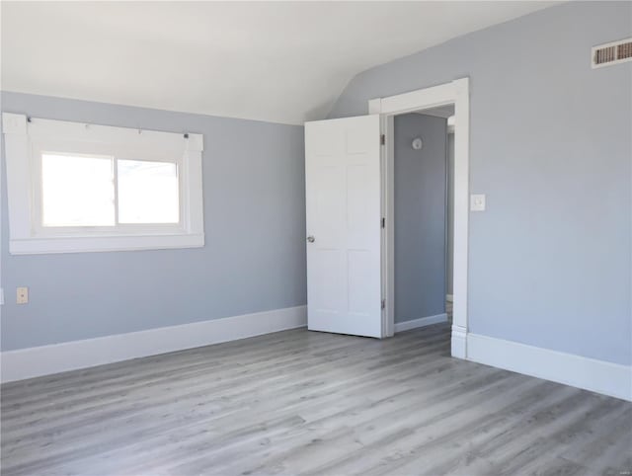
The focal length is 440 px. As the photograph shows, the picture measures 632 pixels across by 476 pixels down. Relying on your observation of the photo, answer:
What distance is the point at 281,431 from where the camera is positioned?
7.61 ft

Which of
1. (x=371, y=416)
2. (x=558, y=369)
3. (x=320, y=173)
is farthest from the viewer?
(x=320, y=173)

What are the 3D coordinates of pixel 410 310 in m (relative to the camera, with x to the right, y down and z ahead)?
(0.94, 0.73, 4.39)

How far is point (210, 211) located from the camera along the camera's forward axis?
3949 mm

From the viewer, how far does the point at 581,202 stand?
2787mm

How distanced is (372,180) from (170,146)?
1774 millimetres

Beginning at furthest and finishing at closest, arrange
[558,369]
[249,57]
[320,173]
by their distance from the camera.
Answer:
[320,173]
[249,57]
[558,369]

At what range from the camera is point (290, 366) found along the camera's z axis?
3.32 m

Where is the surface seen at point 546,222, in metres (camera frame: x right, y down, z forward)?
(1.55, -0.10, 2.96)

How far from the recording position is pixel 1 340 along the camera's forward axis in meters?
3.04

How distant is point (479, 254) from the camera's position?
3334 millimetres

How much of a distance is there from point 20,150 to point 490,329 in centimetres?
361

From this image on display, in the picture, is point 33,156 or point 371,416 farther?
point 33,156

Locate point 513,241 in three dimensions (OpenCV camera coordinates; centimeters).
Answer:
(141, 2, 314)

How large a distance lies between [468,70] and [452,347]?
2149mm

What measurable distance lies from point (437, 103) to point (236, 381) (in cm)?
263

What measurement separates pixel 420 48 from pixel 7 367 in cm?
390

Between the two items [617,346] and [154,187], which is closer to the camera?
[617,346]

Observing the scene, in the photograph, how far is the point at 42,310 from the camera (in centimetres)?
319

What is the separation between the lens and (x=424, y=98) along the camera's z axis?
3625 millimetres

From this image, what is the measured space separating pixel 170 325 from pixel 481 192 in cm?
276

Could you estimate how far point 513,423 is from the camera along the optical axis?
2.37 m

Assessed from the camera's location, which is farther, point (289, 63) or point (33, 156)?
point (289, 63)
